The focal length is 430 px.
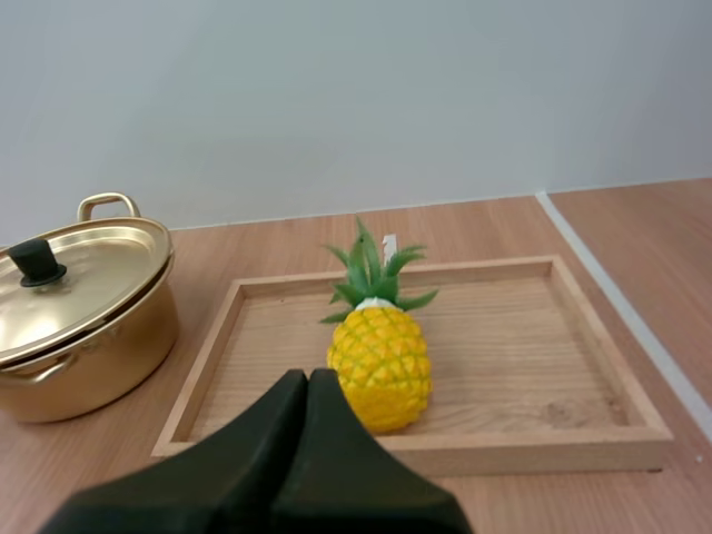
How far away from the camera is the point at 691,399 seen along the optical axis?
0.240m

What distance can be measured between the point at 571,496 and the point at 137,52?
1.532ft

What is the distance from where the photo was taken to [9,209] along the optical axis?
1.602 ft

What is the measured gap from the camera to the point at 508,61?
387mm

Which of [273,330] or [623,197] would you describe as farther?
[623,197]

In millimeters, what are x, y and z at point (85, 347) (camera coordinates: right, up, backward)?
(-162, -45, -253)

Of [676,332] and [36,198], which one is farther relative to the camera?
[36,198]

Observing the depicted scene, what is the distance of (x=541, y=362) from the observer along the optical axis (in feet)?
0.872

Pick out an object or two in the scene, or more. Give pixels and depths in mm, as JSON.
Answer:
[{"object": "pot", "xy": [78, 318], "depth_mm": 258}, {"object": "pineapple", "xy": [378, 354], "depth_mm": 213}]

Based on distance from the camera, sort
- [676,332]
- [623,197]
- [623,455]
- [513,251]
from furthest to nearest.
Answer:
[623,197] → [513,251] → [676,332] → [623,455]

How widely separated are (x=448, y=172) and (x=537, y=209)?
0.321 feet

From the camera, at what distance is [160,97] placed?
1.347 ft

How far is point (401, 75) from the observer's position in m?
0.396

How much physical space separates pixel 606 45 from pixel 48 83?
1.686 ft

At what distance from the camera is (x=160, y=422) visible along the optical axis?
0.275 meters

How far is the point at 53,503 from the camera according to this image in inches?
9.36

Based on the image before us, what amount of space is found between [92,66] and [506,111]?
39.0 centimetres

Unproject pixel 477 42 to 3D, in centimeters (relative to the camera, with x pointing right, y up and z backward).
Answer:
(10.5, 20.2, -37.7)
